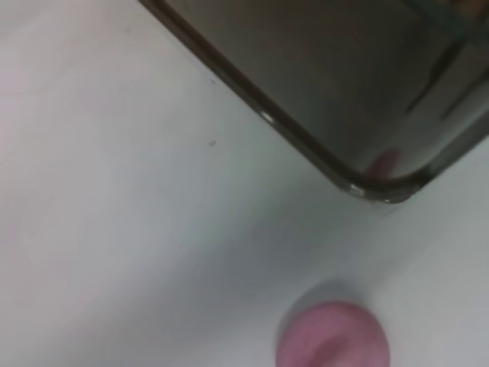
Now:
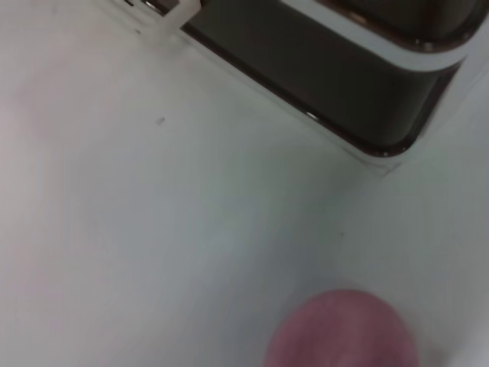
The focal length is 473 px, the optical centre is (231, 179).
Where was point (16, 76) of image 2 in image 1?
[94, 84]
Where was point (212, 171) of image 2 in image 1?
[250, 191]
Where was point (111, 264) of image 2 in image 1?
[165, 253]
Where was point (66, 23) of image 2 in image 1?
[139, 43]
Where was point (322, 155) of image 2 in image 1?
[337, 191]
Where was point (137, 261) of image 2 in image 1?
[185, 253]
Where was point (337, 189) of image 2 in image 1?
[345, 220]
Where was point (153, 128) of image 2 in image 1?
[205, 147]
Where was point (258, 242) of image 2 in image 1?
[280, 252]
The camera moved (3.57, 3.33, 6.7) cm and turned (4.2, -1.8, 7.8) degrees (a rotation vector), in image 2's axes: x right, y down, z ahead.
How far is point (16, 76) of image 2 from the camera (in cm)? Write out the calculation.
Same point in image 1: (94, 84)
Lens distortion: small
Without the rotation = (94, 84) rotated by (-4.2, 1.8, -7.8) degrees = (102, 138)
Disparity in x = 102 - 16 = 86 px
Pixels from centre = 102 - 231 = -129 px
Depth = (focal length * move right - pixels from centre * move ahead) / disparity = (473 * 3.57 - (-129) * 6.7) / 86 = (1688.61 - (-864.3)) / 86 = 2552.91 / 86 = 29.7 cm
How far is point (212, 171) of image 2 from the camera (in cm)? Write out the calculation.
Same point in image 1: (250, 191)
Lens distortion: small
Without the rotation = (250, 191) rotated by (-4.2, 1.8, -7.8) degrees = (269, 222)
Disparity in x = 269 - 212 = 57 px
Pixels from centre = 269 - 231 = 38 px
Depth = (focal length * move right - pixels from centre * move ahead) / disparity = (473 * 3.57 - 38 * 6.7) / 57 = (1688.61 - 254.6) / 57 = 1434.01 / 57 = 25.2 cm
